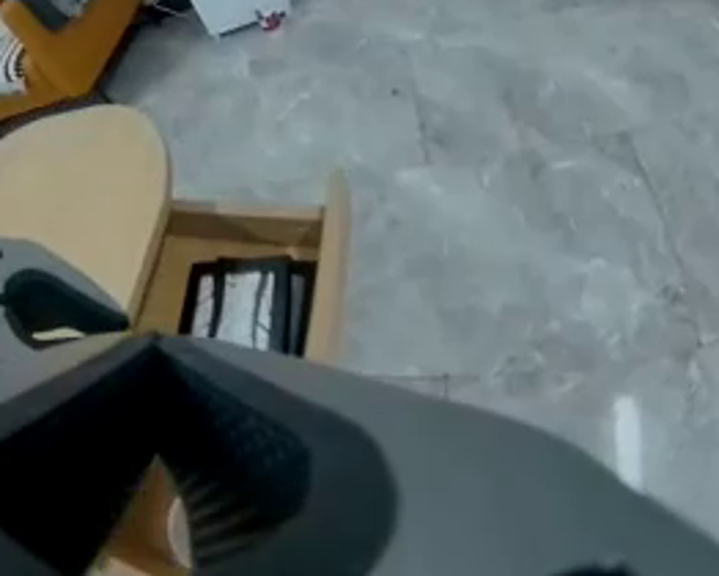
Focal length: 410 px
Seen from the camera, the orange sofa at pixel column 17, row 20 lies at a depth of 68.7 centimetres.
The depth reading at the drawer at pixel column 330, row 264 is 35.4 centimetres.
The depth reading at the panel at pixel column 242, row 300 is 41.7 centimetres.
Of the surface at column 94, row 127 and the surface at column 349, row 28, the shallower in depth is the surface at column 94, row 127.
